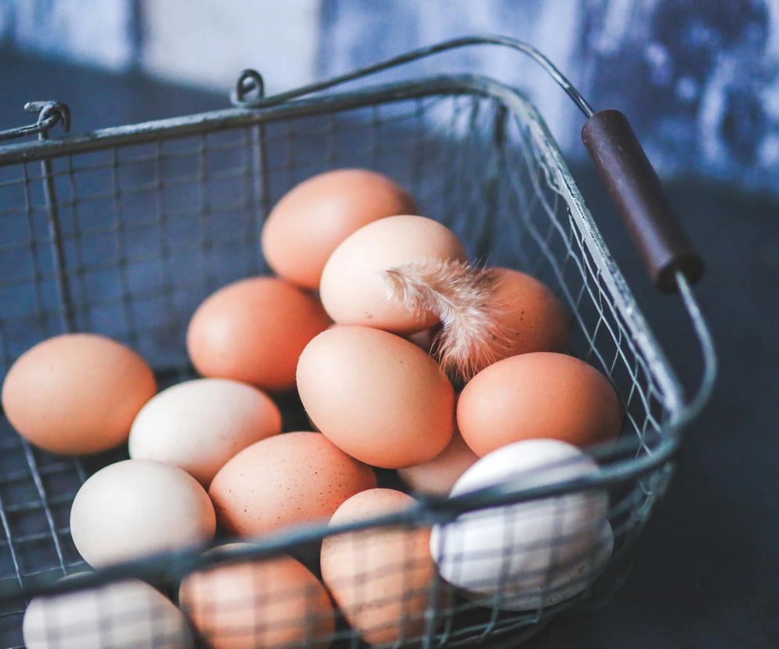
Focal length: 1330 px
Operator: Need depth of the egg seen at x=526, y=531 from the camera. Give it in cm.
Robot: 41.8 centimetres.
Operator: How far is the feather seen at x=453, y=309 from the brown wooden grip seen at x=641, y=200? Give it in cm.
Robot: 8.5 centimetres.
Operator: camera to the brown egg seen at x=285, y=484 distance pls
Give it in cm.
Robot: 47.0 centimetres.
